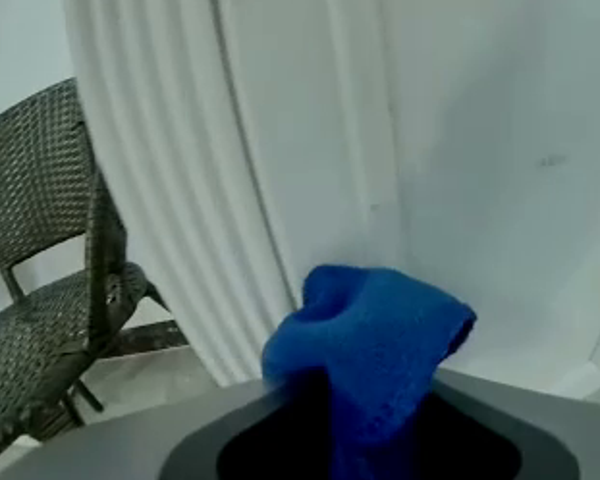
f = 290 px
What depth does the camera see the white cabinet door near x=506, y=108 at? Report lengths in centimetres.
About 9.1 centimetres from the camera.

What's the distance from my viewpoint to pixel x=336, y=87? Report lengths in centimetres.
Roughly 8.8 centimetres.

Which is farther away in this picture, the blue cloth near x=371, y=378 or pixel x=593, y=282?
pixel x=593, y=282

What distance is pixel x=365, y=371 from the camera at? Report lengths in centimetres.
Looks like 7.8 centimetres.

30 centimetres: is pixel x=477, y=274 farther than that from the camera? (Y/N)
N.

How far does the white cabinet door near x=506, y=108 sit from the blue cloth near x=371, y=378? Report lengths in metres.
approx 0.113 metres

